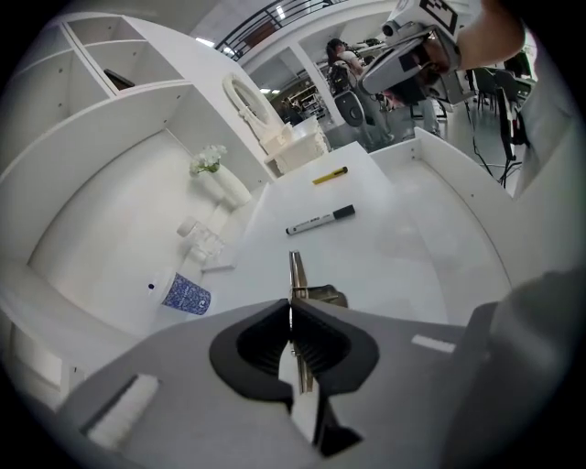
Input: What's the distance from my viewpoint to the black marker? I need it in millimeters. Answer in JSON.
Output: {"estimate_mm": 261}
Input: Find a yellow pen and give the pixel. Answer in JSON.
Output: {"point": [330, 176]}
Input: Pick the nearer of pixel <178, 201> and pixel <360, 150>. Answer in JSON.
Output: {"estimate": "pixel <360, 150>"}
